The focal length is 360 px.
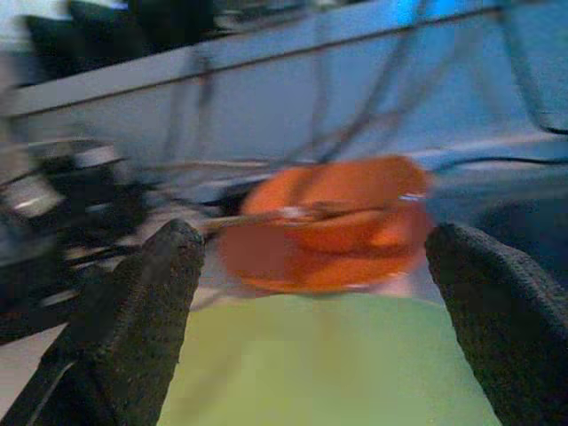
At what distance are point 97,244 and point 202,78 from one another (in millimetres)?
266

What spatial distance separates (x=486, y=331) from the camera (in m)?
0.076

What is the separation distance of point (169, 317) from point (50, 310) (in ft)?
1.161

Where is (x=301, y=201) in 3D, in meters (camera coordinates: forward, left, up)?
(0.414, -0.015, 0.015)

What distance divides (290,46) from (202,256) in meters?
0.429

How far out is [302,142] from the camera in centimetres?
49.9

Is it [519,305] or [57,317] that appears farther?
[57,317]

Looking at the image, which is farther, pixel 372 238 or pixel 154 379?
pixel 372 238

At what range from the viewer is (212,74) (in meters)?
0.500

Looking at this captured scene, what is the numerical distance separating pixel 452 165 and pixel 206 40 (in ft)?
1.213

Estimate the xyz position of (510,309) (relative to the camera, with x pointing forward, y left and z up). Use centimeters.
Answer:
(6.8, -4.2, -1.8)

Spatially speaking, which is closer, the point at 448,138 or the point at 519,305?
the point at 519,305

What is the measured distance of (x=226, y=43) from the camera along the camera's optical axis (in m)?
0.483

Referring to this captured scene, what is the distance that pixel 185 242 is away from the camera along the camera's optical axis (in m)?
0.090

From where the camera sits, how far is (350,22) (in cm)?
43.8

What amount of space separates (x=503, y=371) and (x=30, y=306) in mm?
407

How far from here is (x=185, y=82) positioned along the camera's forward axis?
1.681 ft

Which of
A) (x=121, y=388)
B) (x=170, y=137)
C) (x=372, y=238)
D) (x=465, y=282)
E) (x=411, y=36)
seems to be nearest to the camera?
(x=121, y=388)

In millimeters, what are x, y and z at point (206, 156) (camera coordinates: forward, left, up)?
(540, 121, 87)

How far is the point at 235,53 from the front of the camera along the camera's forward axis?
484mm

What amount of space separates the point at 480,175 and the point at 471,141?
4.6 centimetres

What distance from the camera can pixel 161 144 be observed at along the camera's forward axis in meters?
0.557

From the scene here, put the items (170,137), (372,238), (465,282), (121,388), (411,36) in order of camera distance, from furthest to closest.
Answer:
(170,137)
(411,36)
(372,238)
(465,282)
(121,388)
